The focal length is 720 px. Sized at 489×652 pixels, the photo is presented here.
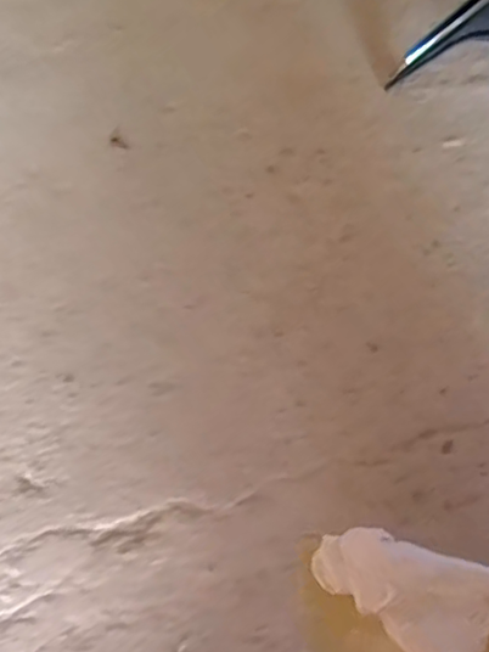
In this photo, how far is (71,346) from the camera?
84.3cm

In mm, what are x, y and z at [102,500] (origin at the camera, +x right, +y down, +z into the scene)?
(-138, 172, 741)

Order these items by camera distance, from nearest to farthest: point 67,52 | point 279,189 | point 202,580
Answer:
point 202,580 < point 279,189 < point 67,52

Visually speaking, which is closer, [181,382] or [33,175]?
[181,382]

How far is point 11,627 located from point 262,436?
0.28 metres

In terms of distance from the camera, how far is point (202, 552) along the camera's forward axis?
71.1cm

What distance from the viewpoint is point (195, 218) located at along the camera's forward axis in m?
0.91

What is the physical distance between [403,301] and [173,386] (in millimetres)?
278

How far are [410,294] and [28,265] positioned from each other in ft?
1.53

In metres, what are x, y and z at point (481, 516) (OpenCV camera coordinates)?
(0.236, 0.189, 0.706)

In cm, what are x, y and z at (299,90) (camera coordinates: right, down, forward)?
(8.3, -34.8, 104.6)

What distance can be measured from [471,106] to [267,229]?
362 millimetres

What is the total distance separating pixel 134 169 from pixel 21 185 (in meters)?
0.15

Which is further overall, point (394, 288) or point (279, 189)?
point (279, 189)

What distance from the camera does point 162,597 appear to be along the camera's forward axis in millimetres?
692

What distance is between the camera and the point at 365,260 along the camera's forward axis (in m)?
0.86

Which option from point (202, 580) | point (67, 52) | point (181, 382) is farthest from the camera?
point (67, 52)

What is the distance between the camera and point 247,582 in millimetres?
696

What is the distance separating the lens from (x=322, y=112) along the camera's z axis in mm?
1018

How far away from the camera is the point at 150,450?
2.522 ft

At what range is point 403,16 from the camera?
111.4 cm

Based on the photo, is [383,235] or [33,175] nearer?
[383,235]

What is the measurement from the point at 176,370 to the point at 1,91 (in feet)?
1.87
